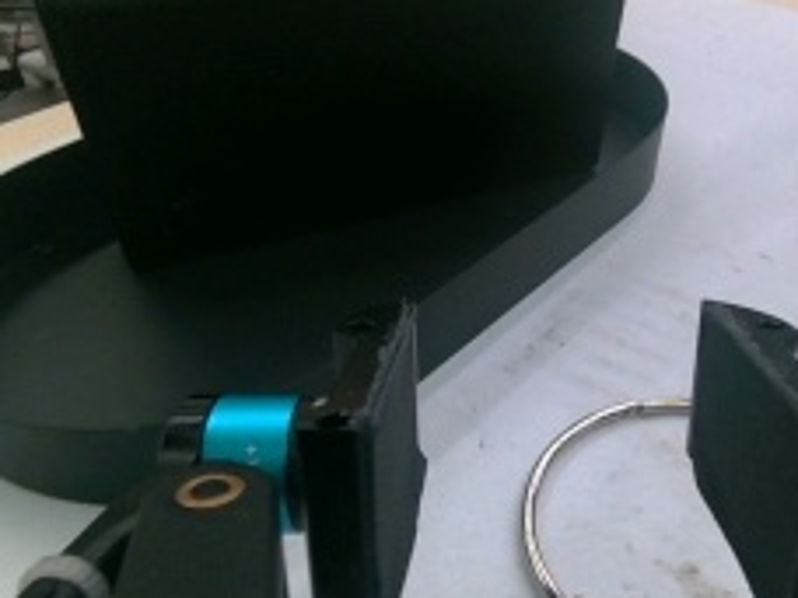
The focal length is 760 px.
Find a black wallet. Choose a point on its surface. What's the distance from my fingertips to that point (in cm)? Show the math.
Where the fingertips would meet: at (559, 398), depth ≈ 11.2 cm
Black wallet: at (316, 85), depth ≈ 24.5 cm
Forward = object depth - fingertip depth = 24.5 - 11.2 = 13.3 cm
Right of the fingertips ≈ -6.6 cm
Down from the fingertips ≈ -9.3 cm
Total distance = √(forward² + right² + down²) = √(13.3² + (-6.6)² + (-9.3)²) = 17.5 cm
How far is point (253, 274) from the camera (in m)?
0.263
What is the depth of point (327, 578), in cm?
8.3
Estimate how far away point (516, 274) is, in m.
0.243
